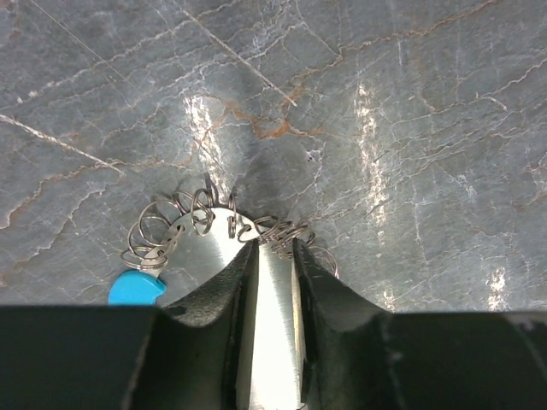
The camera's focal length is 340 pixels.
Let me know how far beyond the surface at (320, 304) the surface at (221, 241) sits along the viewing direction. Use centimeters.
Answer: 9.6 centimetres.
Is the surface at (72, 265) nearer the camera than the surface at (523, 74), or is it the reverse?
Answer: The surface at (523, 74).
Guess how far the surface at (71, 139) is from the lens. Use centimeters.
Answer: 15.5 centimetres.
